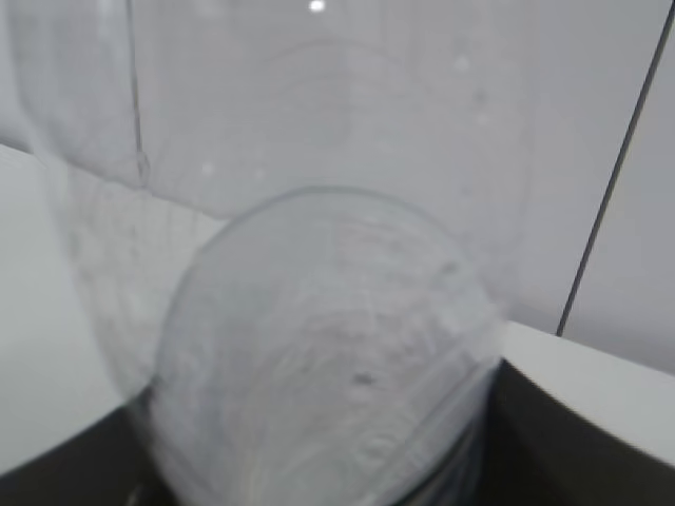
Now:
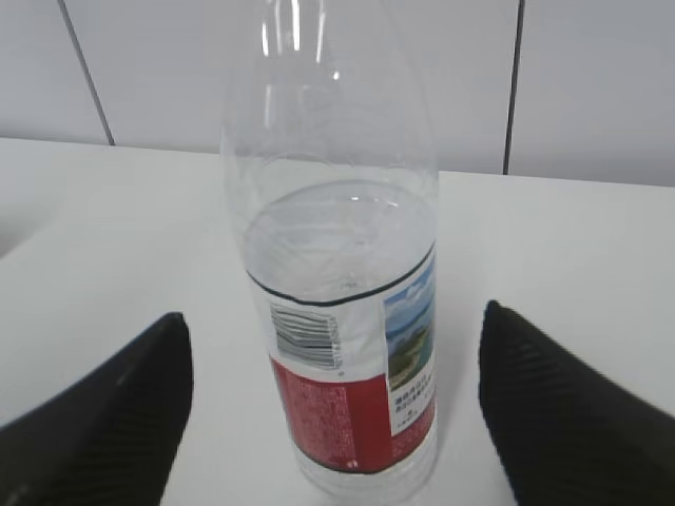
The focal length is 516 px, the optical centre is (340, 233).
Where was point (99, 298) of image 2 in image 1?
[58, 377]
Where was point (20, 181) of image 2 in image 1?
[29, 208]
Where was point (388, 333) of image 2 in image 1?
out of view
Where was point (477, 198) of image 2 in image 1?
[524, 356]
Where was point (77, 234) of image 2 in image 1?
[64, 285]
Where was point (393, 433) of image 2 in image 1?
out of view
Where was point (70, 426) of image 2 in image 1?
on the gripper
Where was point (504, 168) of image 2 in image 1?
[558, 323]
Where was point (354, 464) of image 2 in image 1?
out of view
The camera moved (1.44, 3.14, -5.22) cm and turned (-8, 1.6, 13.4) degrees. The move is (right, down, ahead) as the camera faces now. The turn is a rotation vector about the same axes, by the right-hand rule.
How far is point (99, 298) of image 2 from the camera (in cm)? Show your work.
Match in image 1: (58, 377)
Lens distortion: small
Without the rotation = (58, 377) rotated by (8, -1.6, -13.4) degrees = (82, 365)
Parallax in y = 365 - 298 = 67 px
Pixels from centre = 365 - 233 = 132 px
Depth = (focal length * move down - pixels from centre * move ahead) / parallax = (516 * 3.14 - 132 * (-5.22)) / 67 = (1620.24 - (-689.04)) / 67 = 2309.28 / 67 = 34.5 cm
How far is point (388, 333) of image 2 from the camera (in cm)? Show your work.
Match in image 1: out of view, so can't triangulate
Depth ≈ 15.1 cm
